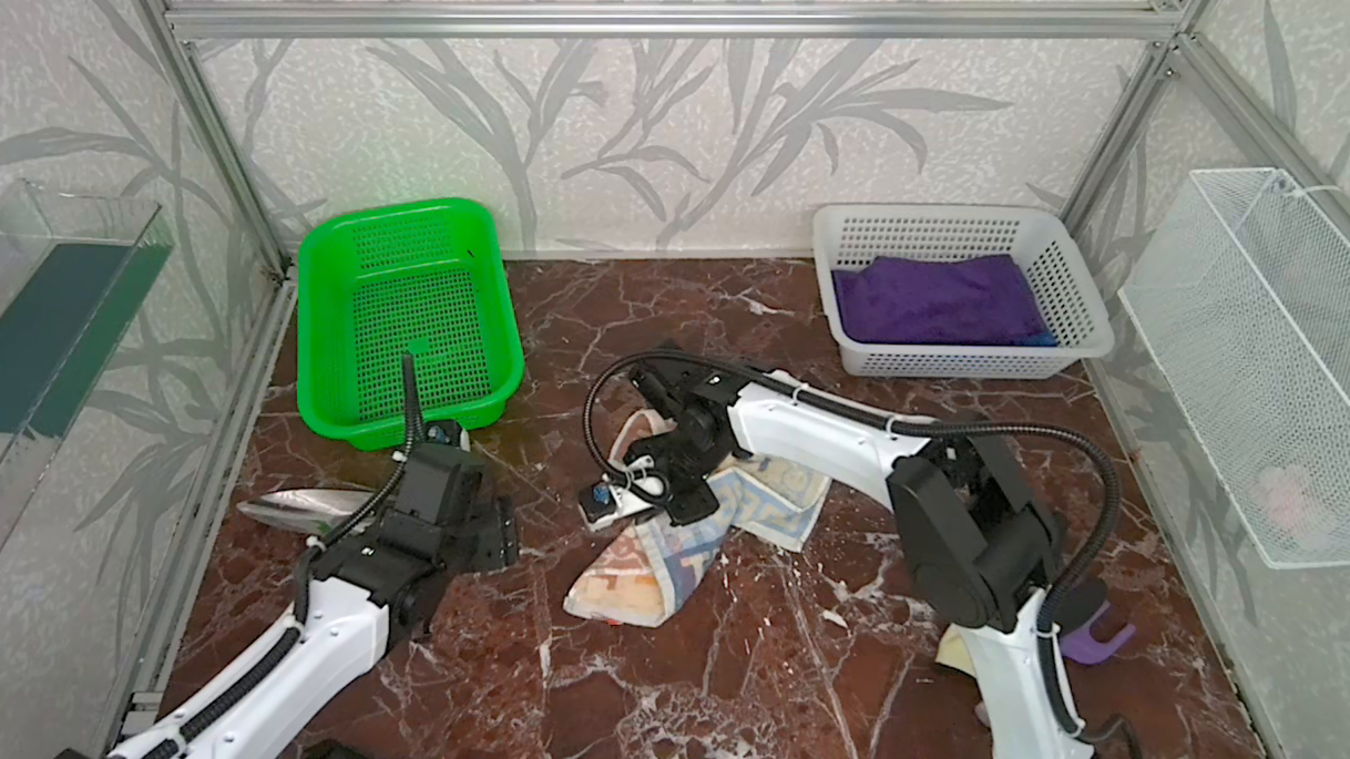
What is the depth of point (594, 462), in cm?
80.9
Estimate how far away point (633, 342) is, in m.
1.145
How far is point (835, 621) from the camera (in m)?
0.890
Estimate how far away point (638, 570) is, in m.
0.907
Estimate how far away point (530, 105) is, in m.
1.085
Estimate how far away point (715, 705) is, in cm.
83.4
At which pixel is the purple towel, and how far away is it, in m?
(979, 297), 1.152 m
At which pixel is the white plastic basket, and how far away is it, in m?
(1034, 235), 1.171 m
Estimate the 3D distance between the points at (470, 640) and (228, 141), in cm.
71.9
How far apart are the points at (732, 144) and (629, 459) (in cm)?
50.2
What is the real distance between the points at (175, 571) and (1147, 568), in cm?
113.3
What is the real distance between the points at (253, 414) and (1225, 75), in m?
1.247
